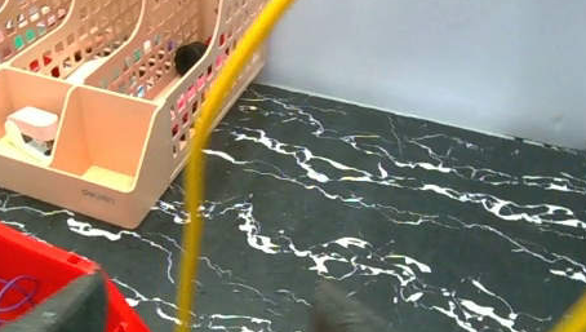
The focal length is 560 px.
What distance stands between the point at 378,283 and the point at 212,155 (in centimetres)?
21.0

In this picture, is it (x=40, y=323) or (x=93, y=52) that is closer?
(x=40, y=323)

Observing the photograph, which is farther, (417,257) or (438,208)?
(438,208)

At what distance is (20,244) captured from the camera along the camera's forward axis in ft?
1.098

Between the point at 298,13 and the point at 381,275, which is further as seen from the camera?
the point at 298,13

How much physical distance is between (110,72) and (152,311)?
0.787 ft

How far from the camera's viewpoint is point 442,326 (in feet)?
1.375

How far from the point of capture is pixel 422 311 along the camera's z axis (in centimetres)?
42.8

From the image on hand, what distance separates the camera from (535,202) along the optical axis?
54.5 centimetres

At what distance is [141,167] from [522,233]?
331mm

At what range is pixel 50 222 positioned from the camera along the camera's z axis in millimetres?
457

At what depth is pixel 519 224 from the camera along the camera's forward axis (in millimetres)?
519

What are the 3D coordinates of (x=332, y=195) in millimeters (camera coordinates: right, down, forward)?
(35, 28, 525)

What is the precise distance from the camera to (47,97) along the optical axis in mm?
485

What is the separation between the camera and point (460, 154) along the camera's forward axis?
1.952ft

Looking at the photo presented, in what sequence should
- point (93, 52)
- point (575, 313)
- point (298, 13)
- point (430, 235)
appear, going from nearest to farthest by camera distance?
point (575, 313)
point (430, 235)
point (93, 52)
point (298, 13)

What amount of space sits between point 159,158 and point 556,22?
1.346ft

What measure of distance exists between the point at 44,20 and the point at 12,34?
0.056 m

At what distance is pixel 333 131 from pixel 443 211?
148mm

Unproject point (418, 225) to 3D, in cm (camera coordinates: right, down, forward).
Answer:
(10.8, 5.3, 50.4)

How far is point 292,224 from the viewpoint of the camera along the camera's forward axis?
1.599 ft

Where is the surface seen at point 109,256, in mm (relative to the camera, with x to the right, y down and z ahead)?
(-150, 73, 435)

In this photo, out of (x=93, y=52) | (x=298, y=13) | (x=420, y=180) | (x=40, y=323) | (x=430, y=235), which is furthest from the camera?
(x=298, y=13)
